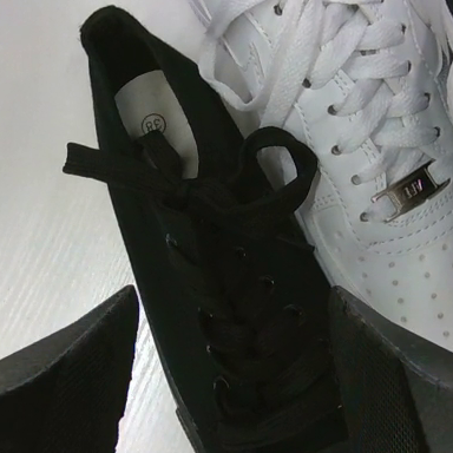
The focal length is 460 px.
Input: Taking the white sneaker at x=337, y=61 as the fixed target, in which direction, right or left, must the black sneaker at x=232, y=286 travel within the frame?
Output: right
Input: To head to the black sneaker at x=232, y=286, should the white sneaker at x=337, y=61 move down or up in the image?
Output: down
